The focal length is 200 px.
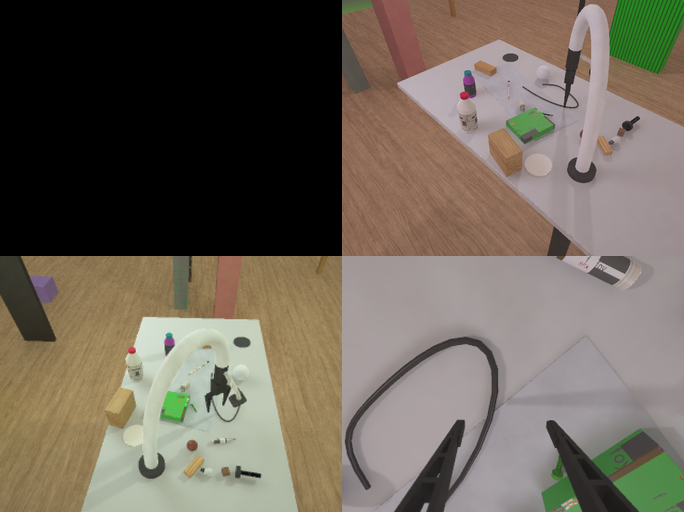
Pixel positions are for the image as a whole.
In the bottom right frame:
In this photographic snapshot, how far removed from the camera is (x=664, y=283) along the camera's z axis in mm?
159

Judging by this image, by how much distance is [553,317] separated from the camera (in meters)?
0.160

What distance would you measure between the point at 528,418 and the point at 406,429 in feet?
0.396

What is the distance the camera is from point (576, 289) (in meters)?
0.154

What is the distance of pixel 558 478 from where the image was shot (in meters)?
0.209

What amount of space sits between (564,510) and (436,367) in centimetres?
18.8

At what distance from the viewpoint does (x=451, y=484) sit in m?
0.217

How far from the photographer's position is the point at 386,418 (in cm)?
18.1

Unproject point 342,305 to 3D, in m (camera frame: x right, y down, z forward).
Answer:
(-0.133, -0.061, 0.140)

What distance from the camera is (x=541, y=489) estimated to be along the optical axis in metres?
0.229

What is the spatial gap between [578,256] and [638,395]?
132mm

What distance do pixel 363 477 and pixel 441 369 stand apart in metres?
0.156

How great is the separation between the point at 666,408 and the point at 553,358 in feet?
0.392

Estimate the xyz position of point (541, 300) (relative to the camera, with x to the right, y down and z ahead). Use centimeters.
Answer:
(2.1, -6.4, 15.4)

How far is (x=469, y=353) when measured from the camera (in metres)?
0.164

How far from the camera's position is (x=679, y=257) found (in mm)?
153

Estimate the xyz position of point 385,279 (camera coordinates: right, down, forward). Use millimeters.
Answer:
(-95, -77, 137)
